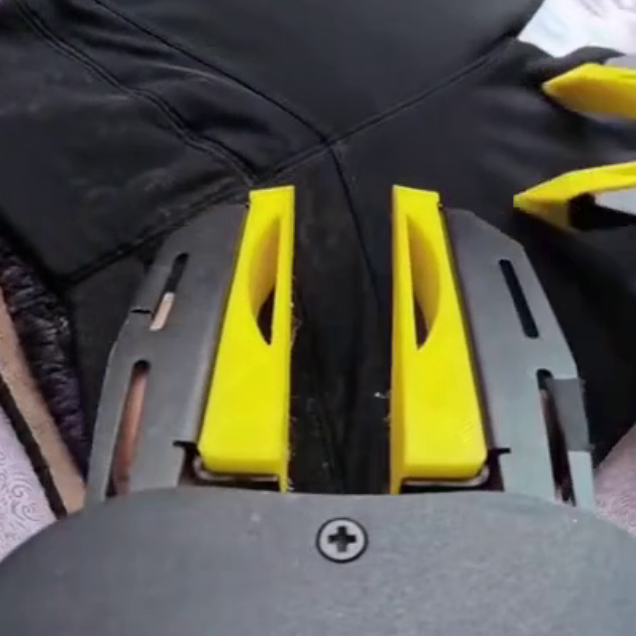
Question: what depth is the spot at pixel (102, 270) at
A: 13.7 inches B: 7.4 inches C: 25.3 inches D: 46.9 inches
Answer: B

Question: Please report the distance between the lens and the spot at pixel (208, 90).
A: 2.2 inches B: 4.2 inches C: 16.4 inches D: 8.3 inches
Answer: D

Question: What depth would a depth sensor at the camera report for the spot at pixel (396, 75)?
A: 9.2 inches B: 4.3 inches
Answer: A

Question: How much distance separates the camera from the spot at pixel (504, 43)?
A: 5.6 inches B: 3.1 inches C: 10.0 inches
Answer: C

Question: Which of the spot at pixel (448, 450) and the spot at pixel (608, 101) is at the front, depth-wise?
A: the spot at pixel (608, 101) B: the spot at pixel (448, 450)
Answer: B

Question: Say the depth of the spot at pixel (478, 40).
A: 9.9 inches B: 40.5 inches C: 20.0 inches
Answer: A

